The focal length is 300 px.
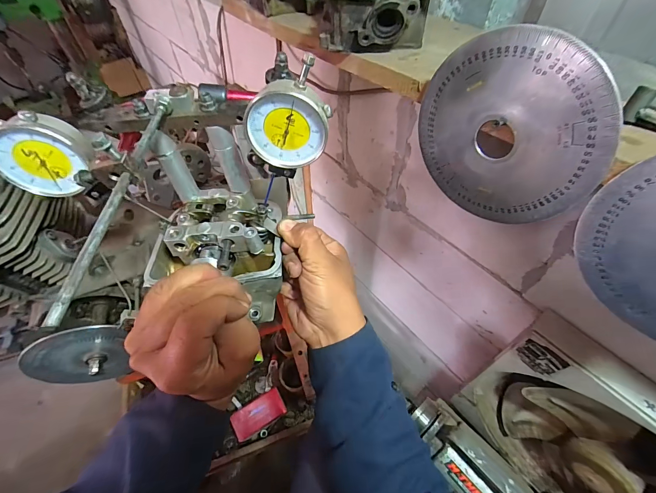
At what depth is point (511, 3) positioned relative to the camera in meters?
0.386

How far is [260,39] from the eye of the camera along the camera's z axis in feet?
2.646

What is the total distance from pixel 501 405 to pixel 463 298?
0.239 meters

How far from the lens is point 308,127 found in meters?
0.203

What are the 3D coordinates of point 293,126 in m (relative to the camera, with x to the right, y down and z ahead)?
(-0.024, -0.081, 0.204)

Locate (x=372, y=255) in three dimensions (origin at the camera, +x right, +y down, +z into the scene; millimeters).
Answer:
(111, 23, 744)

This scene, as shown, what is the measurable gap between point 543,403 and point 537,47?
500mm

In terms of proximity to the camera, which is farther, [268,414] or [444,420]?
[268,414]

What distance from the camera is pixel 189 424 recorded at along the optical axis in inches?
10.12

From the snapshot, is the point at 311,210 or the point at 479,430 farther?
the point at 311,210

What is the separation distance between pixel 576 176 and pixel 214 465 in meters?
0.853

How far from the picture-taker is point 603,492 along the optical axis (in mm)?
443

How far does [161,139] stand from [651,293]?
394mm

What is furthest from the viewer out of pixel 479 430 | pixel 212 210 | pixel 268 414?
pixel 268 414

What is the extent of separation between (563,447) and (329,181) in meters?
0.656

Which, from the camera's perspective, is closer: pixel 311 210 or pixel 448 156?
pixel 448 156

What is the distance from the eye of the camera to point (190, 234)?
25.3 centimetres

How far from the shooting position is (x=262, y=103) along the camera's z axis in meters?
0.191

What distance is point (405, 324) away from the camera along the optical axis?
0.779m

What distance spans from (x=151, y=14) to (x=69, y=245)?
54.62 inches

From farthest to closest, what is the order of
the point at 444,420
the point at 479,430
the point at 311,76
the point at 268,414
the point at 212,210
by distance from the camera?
the point at 268,414 → the point at 479,430 → the point at 311,76 → the point at 444,420 → the point at 212,210

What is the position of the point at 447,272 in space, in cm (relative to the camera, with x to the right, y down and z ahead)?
(21.7, 4.8, 54.5)

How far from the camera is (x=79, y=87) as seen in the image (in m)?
0.227
